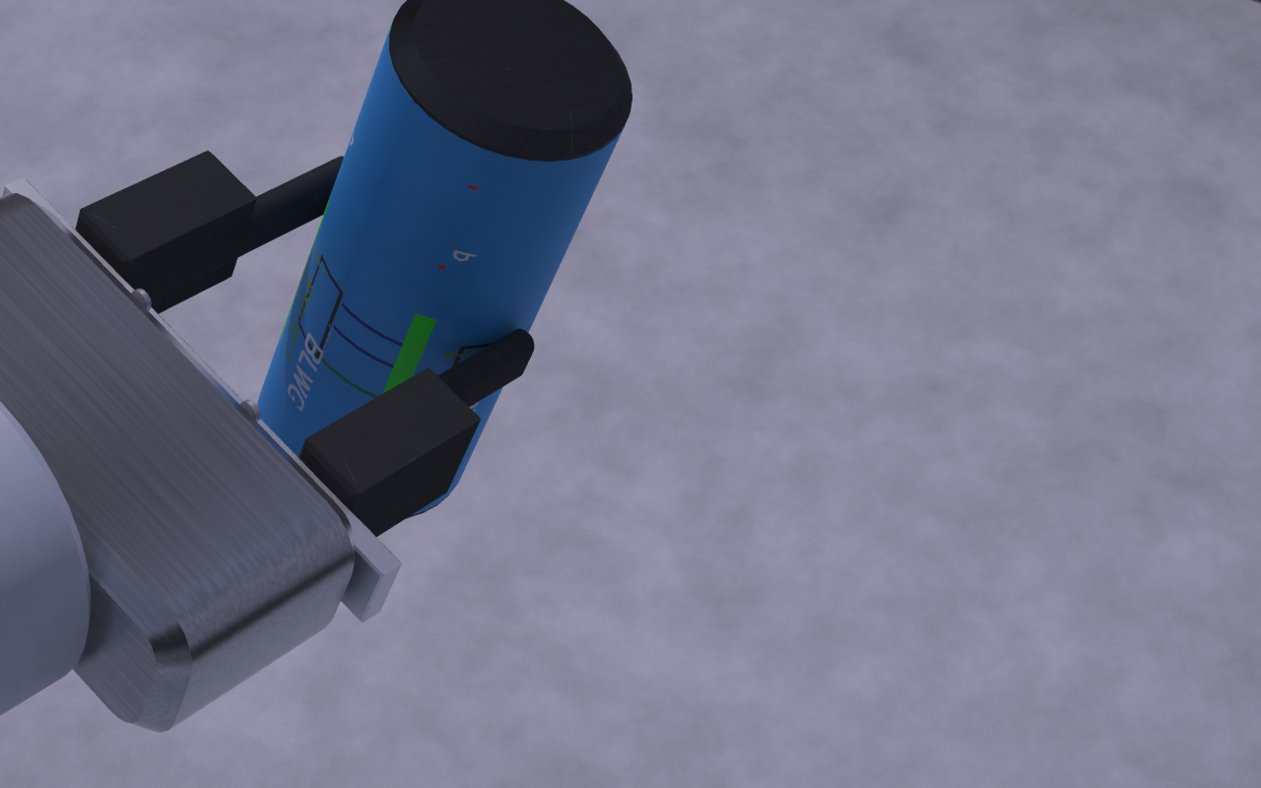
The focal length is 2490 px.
The camera sees the spot at [289, 374] at a depth of 57.6 cm.
The estimated depth of the can at [447, 203] from the camera is 51.4 cm.
Of the spot at [113, 273] and the spot at [740, 362], the shallower in depth is the spot at [113, 273].
Measured from the camera, the spot at [305, 402] is 57.3 cm away.
